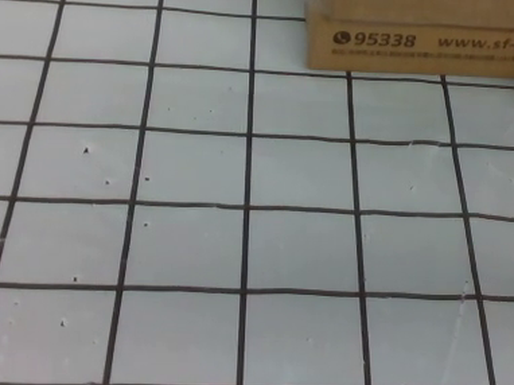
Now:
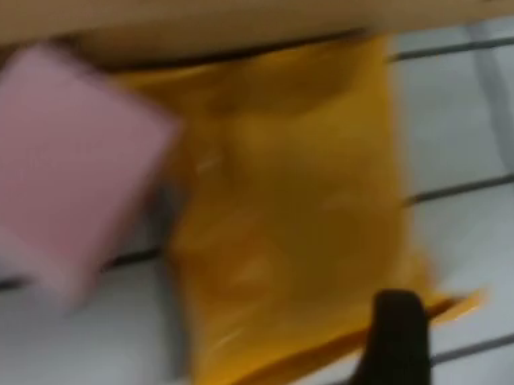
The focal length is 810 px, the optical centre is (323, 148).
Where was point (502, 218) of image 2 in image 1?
out of view
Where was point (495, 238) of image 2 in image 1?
out of view
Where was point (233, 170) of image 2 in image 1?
out of view
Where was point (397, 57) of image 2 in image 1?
out of view
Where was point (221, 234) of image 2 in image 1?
out of view
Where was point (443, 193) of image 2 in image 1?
out of view
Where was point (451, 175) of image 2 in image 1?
out of view
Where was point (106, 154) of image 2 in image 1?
out of view
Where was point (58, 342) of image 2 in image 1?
out of view
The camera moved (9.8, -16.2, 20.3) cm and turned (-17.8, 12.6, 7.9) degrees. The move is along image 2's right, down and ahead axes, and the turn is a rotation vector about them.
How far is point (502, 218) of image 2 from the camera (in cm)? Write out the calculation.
Same point in image 1: out of view, so can't triangulate
Estimated depth ≈ 22.0 cm
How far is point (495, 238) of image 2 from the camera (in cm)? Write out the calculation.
Same point in image 1: out of view, so can't triangulate
Estimated depth ≈ 21.7 cm
